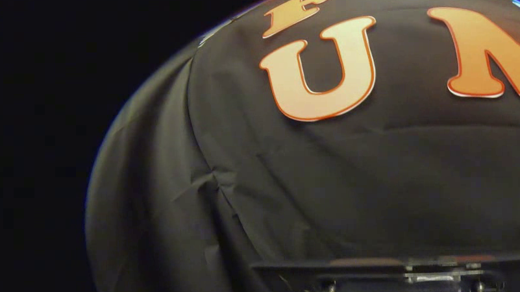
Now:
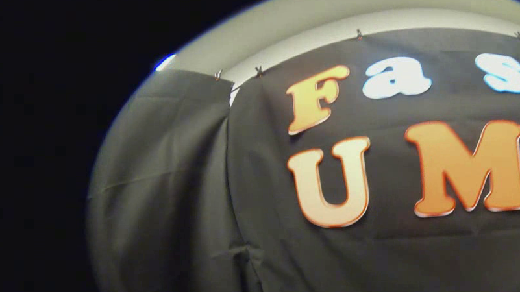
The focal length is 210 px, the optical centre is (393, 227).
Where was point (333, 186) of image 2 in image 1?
[322, 71]
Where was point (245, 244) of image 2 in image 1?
[212, 170]
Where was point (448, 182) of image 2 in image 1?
[493, 62]
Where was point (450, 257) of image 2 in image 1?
[496, 158]
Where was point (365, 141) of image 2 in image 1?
[369, 19]
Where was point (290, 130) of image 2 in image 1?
[264, 35]
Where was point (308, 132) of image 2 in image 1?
[287, 30]
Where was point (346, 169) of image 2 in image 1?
[341, 49]
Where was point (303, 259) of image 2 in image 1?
[286, 173]
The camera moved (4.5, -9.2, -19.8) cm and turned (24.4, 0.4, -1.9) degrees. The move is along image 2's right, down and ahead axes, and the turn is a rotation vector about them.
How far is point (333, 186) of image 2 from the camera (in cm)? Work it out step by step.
In image 1: (322, 71)
Lens distortion: too large to triangulate
Depth by eye ≈ 63.2 cm
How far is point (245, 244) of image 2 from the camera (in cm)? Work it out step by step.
In image 1: (212, 170)
Lens distortion: too large to triangulate
Depth by eye ≈ 65.1 cm
